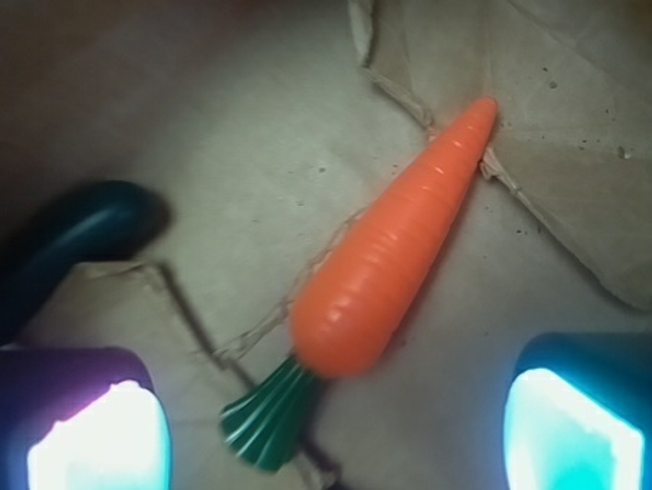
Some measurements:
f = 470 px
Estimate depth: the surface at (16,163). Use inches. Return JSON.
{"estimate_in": 5.5}
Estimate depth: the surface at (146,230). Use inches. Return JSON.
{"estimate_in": 6.3}
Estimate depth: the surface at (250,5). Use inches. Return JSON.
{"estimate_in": 6.1}
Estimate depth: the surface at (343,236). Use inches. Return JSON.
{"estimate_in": 6.0}
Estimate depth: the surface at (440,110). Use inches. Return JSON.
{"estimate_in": 6.0}
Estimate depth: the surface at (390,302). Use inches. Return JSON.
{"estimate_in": 5.2}
